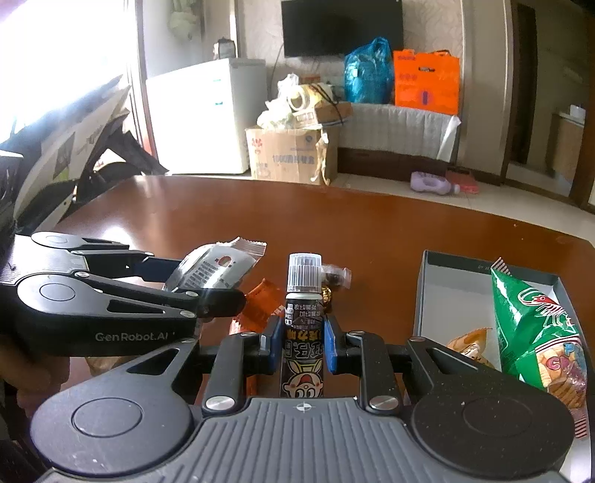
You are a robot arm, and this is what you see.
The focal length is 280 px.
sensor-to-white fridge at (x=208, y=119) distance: 5.8 feet
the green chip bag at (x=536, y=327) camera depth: 0.4 feet
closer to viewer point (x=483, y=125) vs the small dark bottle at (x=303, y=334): The small dark bottle at (x=303, y=334)
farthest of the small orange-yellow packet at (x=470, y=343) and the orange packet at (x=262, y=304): The orange packet
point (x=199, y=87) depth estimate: 5.3 feet
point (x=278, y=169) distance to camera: 5.3 feet
